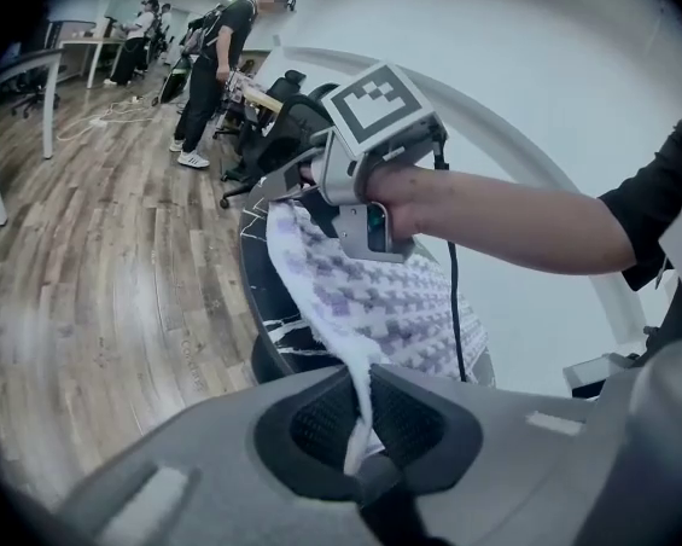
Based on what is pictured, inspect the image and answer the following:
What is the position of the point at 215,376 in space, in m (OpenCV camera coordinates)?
(-0.506, 0.405, 0.601)

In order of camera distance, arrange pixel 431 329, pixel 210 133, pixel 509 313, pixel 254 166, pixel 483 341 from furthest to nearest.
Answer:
pixel 210 133 > pixel 254 166 > pixel 509 313 > pixel 483 341 > pixel 431 329

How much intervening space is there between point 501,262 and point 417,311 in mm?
858

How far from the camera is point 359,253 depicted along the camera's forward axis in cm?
16.4

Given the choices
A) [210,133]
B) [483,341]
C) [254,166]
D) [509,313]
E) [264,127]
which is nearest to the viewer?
[483,341]

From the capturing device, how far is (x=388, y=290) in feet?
0.951

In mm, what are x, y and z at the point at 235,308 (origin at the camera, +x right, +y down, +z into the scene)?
(-515, 172, 832)

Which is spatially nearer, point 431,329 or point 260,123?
point 431,329

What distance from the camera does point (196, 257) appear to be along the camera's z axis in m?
0.847

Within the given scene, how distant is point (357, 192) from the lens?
13.1 centimetres

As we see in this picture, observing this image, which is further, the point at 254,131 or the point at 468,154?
the point at 254,131

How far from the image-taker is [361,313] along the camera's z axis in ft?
0.706

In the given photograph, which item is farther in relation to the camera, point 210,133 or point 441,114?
point 210,133

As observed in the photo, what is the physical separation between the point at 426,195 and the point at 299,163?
0.117 meters

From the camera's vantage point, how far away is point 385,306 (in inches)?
10.12

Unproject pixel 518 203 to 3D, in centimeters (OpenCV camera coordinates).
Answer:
(14.0, -5.7, 10.2)

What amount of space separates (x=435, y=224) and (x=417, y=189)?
0.112 ft

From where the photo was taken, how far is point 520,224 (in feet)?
0.342

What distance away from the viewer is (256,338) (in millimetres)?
794

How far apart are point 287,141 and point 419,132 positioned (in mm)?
1060

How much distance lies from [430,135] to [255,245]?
201 millimetres

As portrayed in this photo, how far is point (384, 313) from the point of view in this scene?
0.244 metres

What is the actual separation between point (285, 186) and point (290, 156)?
1.070 meters
